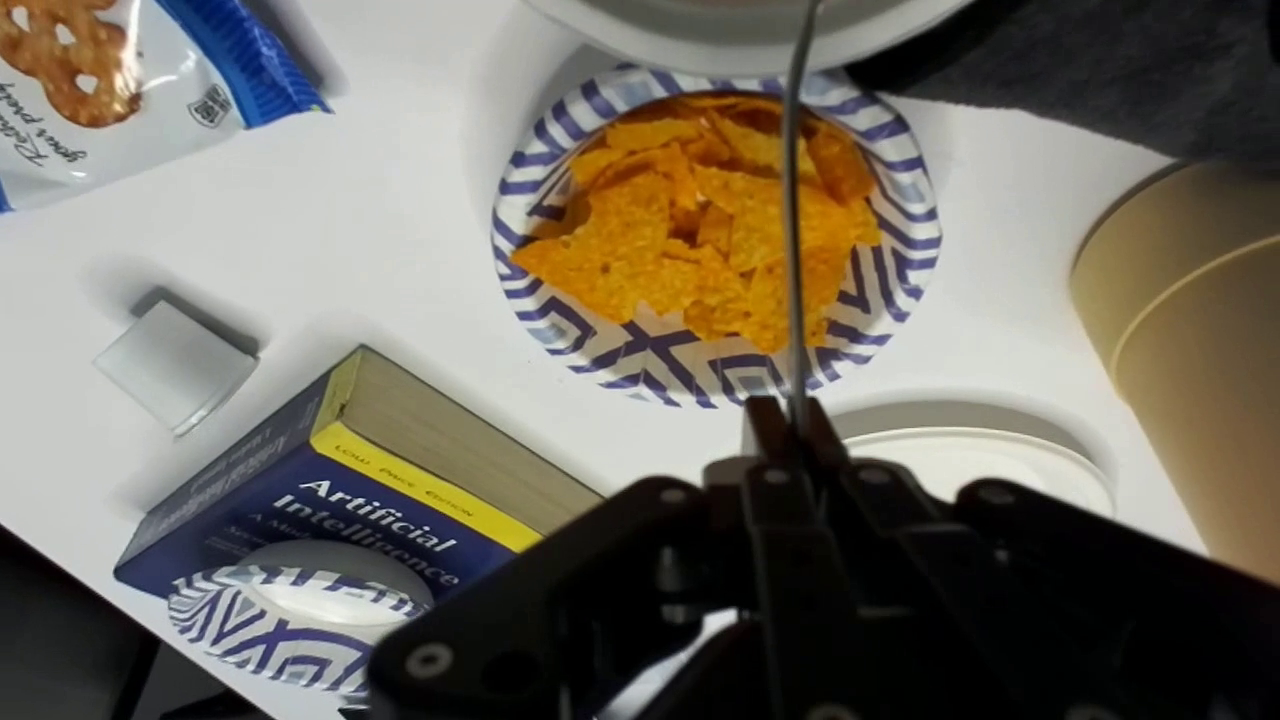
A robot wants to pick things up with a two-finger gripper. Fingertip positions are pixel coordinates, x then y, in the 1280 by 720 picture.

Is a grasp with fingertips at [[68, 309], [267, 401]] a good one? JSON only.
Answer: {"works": true}

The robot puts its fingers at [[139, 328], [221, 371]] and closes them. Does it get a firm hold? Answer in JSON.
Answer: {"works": false, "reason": "too_narrow"}

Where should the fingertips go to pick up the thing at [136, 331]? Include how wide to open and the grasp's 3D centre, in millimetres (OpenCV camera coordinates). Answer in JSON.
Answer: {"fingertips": [[99, 303], [254, 391]], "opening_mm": 69, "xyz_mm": [-201, -5, 319]}

